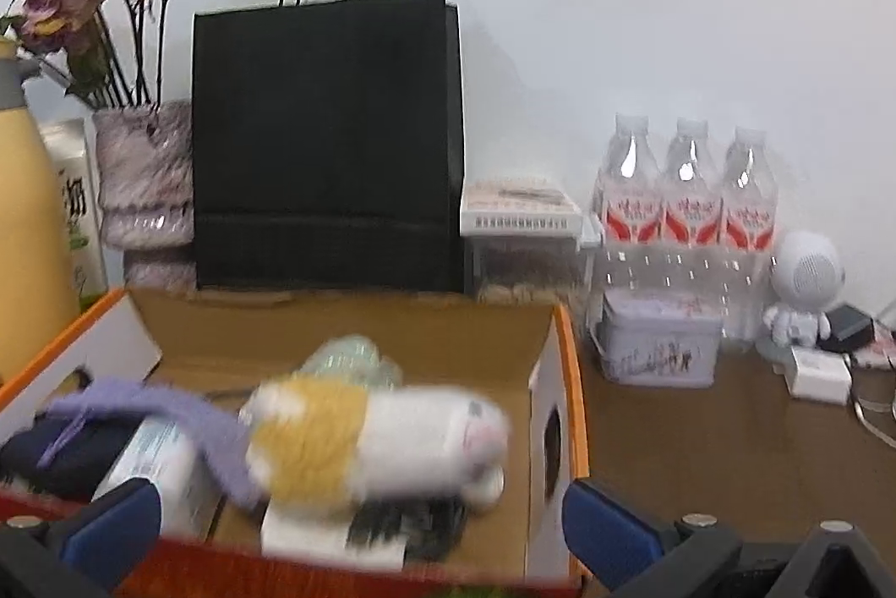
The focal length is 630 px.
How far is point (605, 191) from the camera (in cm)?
55.7
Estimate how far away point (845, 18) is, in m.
0.433
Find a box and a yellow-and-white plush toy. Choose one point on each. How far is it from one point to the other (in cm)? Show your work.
Box: at (653, 337), depth ≈ 49.6 cm
Yellow-and-white plush toy: at (330, 444), depth ≈ 26.2 cm
Difference in the image plane ≈ 26.3 cm
Depth difference = 49.6 - 26.2 = 23.4 cm
Total distance = √(difference in the image plane² + depth difference²) = √(26.3² + 23.4²) = 35.2 cm
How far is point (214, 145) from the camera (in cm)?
56.2
